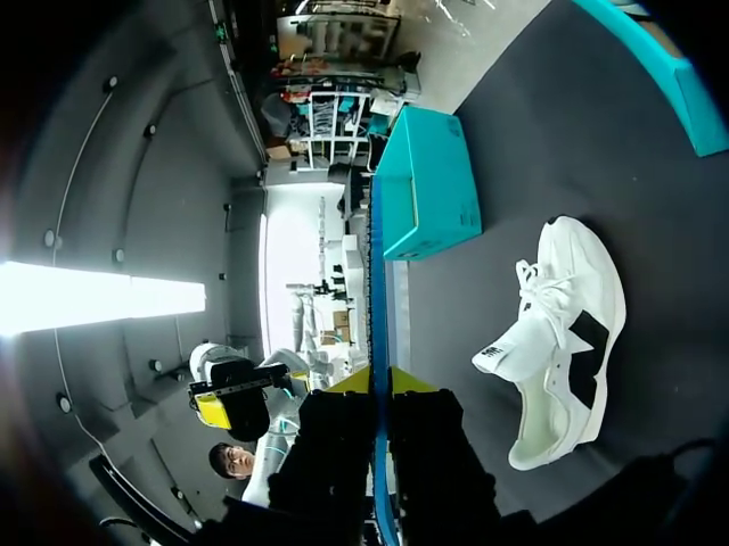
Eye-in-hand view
Of the two, the teal shoebox near (427, 188) and the point at (262, 198), the farther is the point at (262, 198).
From the viewpoint of this photo, the point at (234, 203) is four hundred twenty centimetres away.
The picture puts the point at (555, 303) at a depth of nineteen centimetres.
